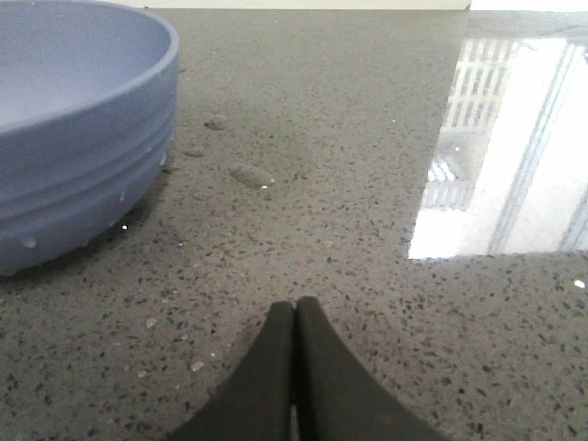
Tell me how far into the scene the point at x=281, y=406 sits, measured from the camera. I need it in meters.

Maybe 0.070 meters.

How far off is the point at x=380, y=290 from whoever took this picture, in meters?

Around 0.170 meters.

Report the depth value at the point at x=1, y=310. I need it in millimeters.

156 millimeters from the camera.

